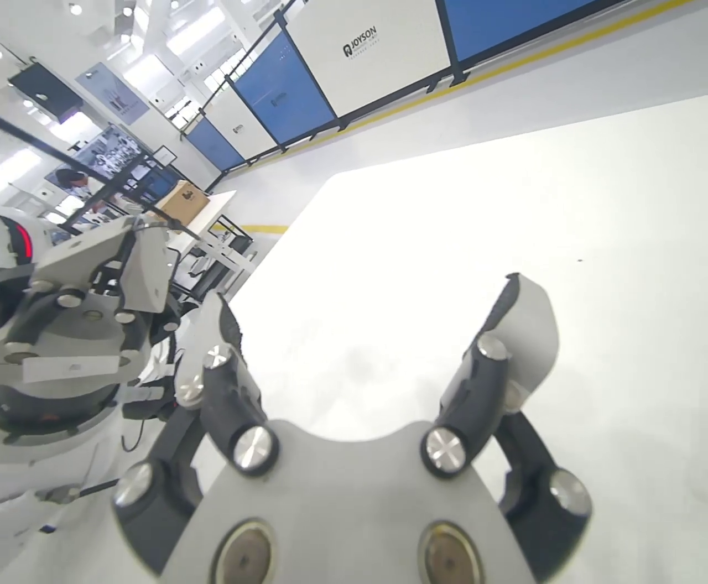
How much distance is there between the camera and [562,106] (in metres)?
1.314

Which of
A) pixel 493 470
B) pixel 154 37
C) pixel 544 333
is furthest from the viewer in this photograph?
pixel 154 37

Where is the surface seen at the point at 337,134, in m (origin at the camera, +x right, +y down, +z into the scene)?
(-0.389, -1.587, 2.786)

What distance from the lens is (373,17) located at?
2000mm

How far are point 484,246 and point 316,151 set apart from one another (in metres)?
3.024

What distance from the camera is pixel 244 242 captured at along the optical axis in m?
2.303

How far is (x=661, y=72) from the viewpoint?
1.113 metres

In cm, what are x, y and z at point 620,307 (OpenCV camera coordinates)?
(19.6, 2.6, 19.3)

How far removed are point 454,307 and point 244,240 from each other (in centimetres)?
243.4

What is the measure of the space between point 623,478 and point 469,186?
0.323 meters

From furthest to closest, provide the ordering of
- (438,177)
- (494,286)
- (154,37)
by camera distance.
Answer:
(154,37) → (438,177) → (494,286)

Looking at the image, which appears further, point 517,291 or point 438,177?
point 438,177

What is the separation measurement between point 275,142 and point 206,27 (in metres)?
2.287

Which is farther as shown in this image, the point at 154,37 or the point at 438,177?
the point at 154,37

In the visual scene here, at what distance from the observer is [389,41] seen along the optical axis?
2.093 m

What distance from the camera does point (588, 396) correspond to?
0.578 ft

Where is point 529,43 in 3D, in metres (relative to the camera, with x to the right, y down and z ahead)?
(1.139, -1.668, 1.781)

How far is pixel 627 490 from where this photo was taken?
145mm

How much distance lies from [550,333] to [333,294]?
32.3cm

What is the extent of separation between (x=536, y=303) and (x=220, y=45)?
599.8 cm

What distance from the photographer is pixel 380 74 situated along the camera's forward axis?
2335 millimetres

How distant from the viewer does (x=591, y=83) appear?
1292 mm

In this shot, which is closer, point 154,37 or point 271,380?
point 271,380
